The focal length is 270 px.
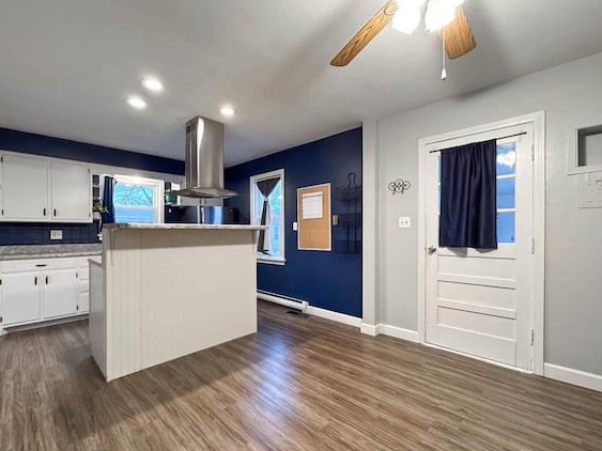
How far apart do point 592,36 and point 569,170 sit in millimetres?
914

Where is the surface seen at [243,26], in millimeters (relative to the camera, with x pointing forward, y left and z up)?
(1814, 386, 1299)

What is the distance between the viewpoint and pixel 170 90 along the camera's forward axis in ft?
8.53

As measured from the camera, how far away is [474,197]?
2720mm

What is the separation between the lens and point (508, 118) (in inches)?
102

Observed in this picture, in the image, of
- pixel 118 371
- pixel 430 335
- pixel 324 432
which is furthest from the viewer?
pixel 430 335

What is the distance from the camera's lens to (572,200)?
230 centimetres

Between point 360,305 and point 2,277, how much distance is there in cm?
423

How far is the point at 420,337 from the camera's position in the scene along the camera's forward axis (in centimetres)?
300

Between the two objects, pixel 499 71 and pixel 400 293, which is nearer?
pixel 499 71

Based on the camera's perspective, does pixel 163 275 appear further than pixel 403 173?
No

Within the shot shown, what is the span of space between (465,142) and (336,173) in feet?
5.09

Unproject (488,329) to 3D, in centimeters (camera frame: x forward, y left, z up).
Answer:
(263, -174, -98)

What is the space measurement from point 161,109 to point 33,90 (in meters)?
1.12

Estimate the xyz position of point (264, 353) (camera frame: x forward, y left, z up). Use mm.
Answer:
(2658, 372, -1276)

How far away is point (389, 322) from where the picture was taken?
3264mm

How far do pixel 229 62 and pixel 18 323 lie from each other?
3.76 metres

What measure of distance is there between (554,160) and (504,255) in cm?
86

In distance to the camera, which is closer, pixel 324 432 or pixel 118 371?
pixel 324 432

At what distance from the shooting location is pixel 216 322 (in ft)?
9.24

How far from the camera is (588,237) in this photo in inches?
88.3

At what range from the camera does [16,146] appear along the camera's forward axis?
348 cm

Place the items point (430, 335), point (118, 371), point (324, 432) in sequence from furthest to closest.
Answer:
point (430, 335) → point (118, 371) → point (324, 432)
